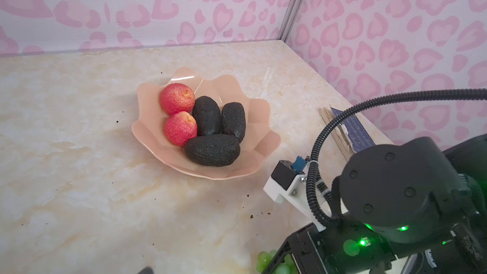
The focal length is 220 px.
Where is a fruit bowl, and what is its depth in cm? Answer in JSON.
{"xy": [260, 143], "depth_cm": 41.8}
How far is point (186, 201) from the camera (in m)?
0.341
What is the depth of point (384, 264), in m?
0.203
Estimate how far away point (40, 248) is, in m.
0.251
